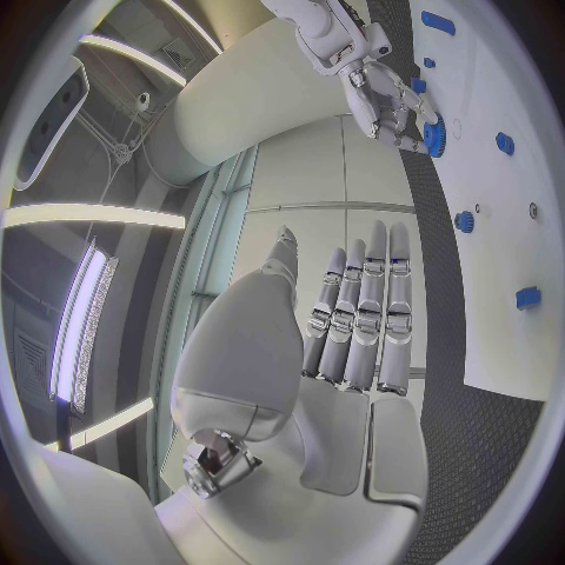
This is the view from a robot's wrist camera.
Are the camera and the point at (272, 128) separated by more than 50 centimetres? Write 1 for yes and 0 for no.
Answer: 1
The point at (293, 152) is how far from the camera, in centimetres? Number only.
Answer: 121.0
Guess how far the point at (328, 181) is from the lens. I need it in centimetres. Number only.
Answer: 104.3
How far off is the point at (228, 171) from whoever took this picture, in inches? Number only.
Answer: 78.2
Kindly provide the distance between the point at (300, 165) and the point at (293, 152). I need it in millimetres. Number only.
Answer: 162
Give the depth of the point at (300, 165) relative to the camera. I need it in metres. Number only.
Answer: 1.158
